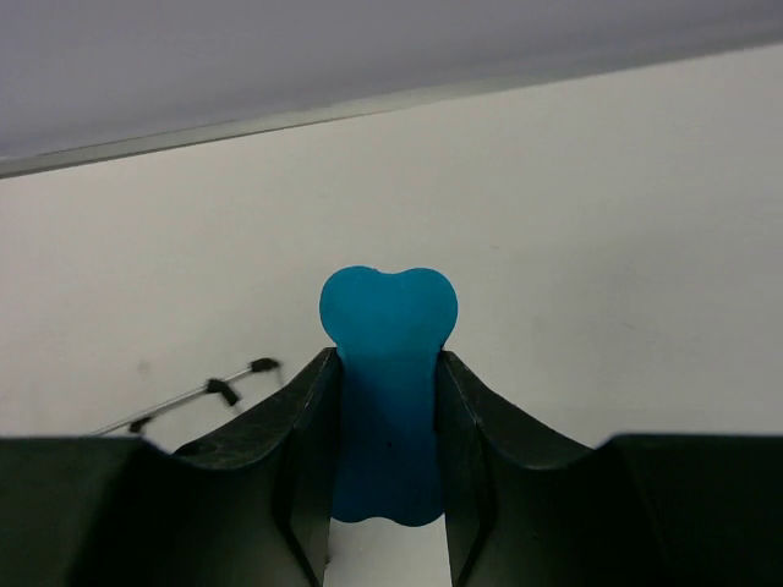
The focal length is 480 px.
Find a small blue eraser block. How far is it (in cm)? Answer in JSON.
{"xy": [389, 324], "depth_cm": 13.0}
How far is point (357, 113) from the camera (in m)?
0.520
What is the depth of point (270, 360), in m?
0.432
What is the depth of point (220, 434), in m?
0.082
